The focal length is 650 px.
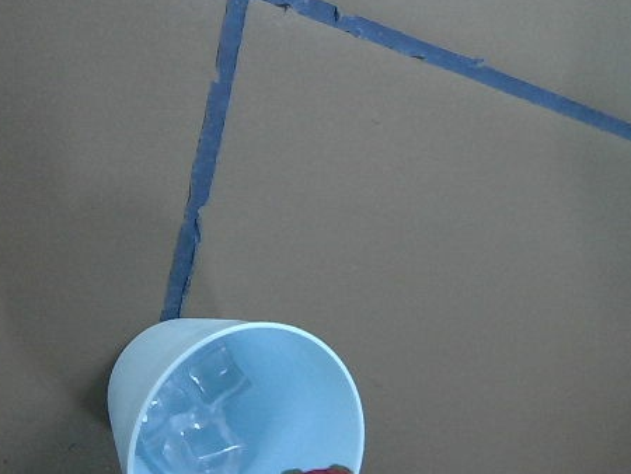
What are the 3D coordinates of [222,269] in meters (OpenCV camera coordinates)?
(-0.040, 0.014, 0.278)

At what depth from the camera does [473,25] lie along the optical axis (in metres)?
0.341

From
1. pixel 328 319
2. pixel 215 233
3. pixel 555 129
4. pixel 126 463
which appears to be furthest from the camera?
pixel 555 129

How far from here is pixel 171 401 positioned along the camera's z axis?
26.2cm

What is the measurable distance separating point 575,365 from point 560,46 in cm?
17.9

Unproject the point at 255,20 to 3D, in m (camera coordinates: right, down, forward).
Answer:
(-0.026, -0.095, 0.283)

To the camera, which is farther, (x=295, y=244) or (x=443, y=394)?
(x=443, y=394)

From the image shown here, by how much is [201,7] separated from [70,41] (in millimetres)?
57

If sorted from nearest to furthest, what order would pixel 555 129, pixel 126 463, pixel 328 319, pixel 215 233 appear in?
pixel 126 463, pixel 215 233, pixel 328 319, pixel 555 129

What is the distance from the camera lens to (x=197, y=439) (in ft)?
0.871

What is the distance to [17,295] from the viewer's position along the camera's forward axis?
0.787 feet

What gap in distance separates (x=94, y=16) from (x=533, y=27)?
0.236 meters

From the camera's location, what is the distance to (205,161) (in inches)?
10.78

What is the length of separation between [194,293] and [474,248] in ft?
0.498

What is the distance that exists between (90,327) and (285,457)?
0.090m

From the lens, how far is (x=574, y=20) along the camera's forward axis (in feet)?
1.231

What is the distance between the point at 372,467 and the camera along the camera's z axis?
0.317 meters

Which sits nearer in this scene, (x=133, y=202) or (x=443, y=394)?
(x=133, y=202)

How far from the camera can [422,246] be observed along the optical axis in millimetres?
329

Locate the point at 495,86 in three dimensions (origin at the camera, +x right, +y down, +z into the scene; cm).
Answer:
(9.5, -8.0, 34.9)

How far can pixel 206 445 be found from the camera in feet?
0.871

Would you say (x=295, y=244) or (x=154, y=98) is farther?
(x=295, y=244)

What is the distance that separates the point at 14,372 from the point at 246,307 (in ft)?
0.314
